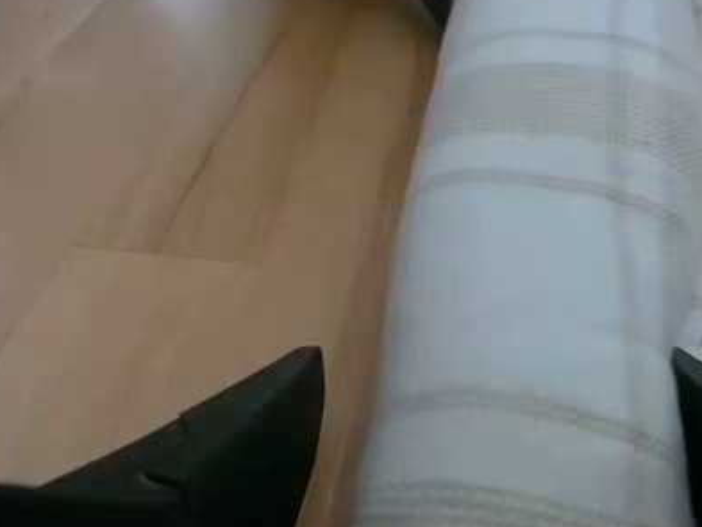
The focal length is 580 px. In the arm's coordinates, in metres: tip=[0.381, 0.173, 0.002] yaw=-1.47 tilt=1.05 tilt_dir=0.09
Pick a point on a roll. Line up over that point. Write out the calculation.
Roll: pixel (558, 268)
Where the gripper would land: (494, 370)
Gap right in the picture: about 0.011 m
Gap up in the picture: about 0.013 m
Picture right, in the arm's axes = (cos(yaw), sin(yaw)) = (cos(-1.47), sin(-1.47)) = (0.101, -0.995)
Picture up, in the arm's axes = (-sin(yaw), cos(yaw)) = (0.995, 0.101)
Move = gap right * picture right + gap up * picture up = 0.011 * (0.101, -0.995) + 0.013 * (0.995, 0.101) = (0.014, -0.010) m
Goal = tip + move = (0.381, 0.173) + (0.014, -0.010) = (0.395, 0.163) m
Length of the move = sqrt(0.014^2 + (-0.010)^2) = 0.017 m
Lined up already (within 0.02 m)? 0.017 < 0.02, so yes
